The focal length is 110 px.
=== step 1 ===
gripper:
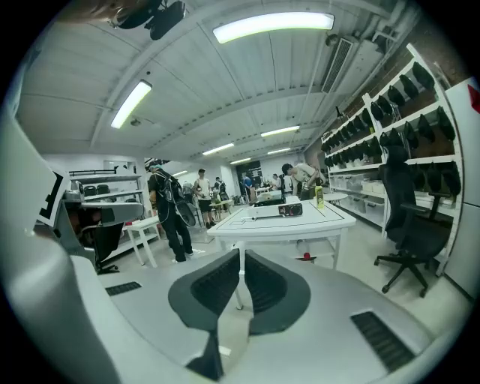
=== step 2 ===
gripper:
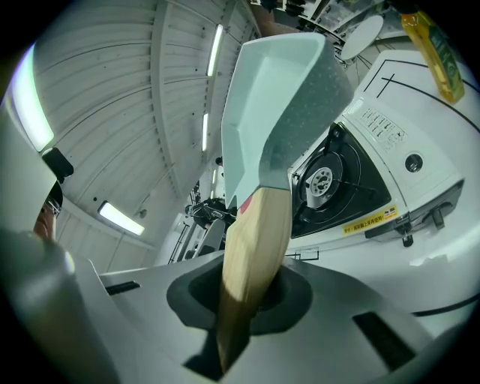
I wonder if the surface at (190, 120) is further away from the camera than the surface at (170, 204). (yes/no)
No
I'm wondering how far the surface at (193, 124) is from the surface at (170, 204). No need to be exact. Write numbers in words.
Two hundred eighty-eight centimetres
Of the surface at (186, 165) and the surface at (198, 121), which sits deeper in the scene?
The surface at (186, 165)
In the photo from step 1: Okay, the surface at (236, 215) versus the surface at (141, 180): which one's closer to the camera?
The surface at (236, 215)
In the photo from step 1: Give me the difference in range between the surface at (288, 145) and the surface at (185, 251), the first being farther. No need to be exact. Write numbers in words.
Three hundred four centimetres
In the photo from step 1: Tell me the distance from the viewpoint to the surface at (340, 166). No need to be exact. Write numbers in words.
Two hundred twenty centimetres
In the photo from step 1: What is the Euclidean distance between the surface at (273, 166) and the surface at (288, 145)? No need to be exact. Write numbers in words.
One hundred twenty-one centimetres
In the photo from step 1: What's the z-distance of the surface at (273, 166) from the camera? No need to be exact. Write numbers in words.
Five hundred thirty-eight centimetres
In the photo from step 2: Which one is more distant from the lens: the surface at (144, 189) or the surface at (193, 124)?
The surface at (193, 124)
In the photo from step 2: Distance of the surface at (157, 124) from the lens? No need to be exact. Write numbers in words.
One hundred seventy-nine centimetres
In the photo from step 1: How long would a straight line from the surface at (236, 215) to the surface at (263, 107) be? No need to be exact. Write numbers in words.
Three hundred ten centimetres
